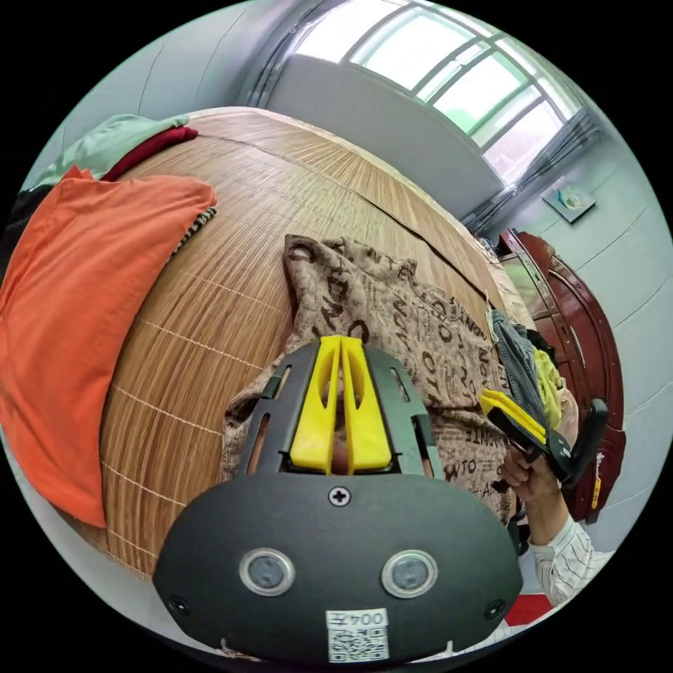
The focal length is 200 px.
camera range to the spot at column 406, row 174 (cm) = 176.9
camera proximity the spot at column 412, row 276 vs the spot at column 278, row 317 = spot at column 278, row 317
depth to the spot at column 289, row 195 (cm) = 38.3
